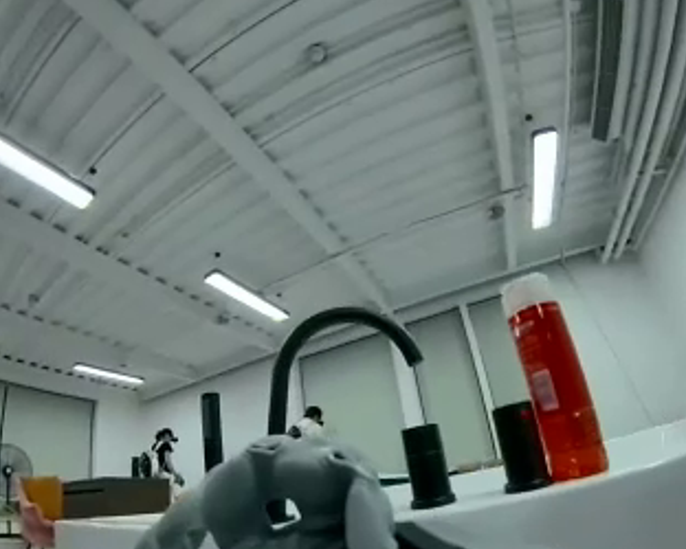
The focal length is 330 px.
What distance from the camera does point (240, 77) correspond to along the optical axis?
82.30 inches

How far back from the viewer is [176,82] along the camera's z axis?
1.891 metres

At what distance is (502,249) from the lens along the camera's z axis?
3954 millimetres

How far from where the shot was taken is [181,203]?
277.6 centimetres

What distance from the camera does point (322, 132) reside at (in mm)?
2540

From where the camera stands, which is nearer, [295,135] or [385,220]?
[295,135]

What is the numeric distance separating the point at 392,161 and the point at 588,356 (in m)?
3.151

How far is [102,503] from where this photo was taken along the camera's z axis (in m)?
1.507

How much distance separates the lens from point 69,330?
376.0 cm

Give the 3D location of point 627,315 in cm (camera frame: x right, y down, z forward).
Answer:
(353.4, 30.4, 332.4)

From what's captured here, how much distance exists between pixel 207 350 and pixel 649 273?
6.353m

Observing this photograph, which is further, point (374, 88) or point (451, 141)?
point (451, 141)

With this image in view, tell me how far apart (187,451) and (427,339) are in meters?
4.011

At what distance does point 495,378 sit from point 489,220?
1910mm

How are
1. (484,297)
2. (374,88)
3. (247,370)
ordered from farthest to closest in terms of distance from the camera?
(247,370) > (484,297) > (374,88)

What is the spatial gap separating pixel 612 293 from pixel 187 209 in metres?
4.834

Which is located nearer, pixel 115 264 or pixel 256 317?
pixel 115 264

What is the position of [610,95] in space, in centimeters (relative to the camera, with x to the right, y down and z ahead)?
(196.9, -153.1, 210.3)

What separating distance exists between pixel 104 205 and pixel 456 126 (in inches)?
113.92

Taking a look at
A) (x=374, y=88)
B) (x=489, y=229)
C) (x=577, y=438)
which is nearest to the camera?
(x=577, y=438)

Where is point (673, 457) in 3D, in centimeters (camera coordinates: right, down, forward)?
(27.8, 13.4, 17.0)

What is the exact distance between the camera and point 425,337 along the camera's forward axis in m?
4.383

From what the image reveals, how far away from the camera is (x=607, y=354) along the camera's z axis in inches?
126.40
